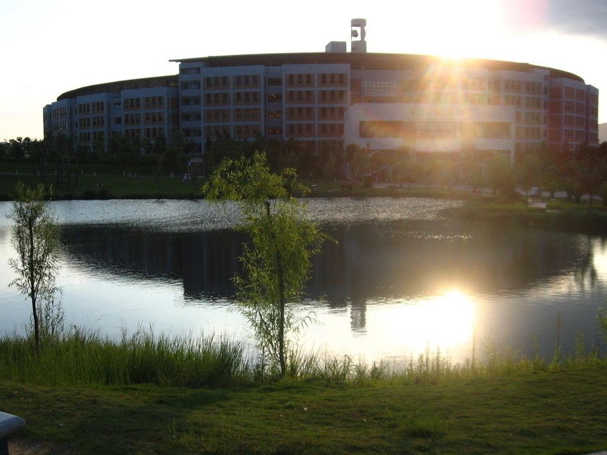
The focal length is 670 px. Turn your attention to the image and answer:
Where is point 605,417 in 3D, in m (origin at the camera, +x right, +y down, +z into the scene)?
(3.74, 2.36, 8.37)

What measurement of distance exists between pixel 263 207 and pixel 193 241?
23.5m

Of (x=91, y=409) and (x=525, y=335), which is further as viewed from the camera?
(x=525, y=335)

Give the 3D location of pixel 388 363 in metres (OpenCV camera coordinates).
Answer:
(1.74, 2.79, 13.82)

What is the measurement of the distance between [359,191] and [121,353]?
66117mm

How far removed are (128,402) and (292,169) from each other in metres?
6.93

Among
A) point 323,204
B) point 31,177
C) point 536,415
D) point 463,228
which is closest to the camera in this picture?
point 536,415

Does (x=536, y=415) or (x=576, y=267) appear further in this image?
(x=576, y=267)

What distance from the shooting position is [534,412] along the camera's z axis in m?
8.60

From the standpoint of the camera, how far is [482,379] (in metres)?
10.5

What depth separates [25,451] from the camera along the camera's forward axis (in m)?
7.09

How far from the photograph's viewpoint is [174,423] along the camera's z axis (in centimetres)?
785

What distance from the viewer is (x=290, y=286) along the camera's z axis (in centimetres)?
1293

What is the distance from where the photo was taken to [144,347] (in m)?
12.1

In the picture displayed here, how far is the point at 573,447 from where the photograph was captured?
736 centimetres

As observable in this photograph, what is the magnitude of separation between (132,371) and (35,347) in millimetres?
3277

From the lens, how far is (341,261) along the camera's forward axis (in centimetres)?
2954

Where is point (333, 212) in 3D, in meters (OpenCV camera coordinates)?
(2.41, -1.18, 53.68)

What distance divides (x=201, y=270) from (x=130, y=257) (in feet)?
17.5

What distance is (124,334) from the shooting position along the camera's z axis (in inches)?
559

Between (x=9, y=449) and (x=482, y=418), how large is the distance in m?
5.50

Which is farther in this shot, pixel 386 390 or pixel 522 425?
pixel 386 390

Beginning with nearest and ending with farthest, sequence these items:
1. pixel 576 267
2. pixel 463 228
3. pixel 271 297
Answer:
pixel 271 297
pixel 576 267
pixel 463 228
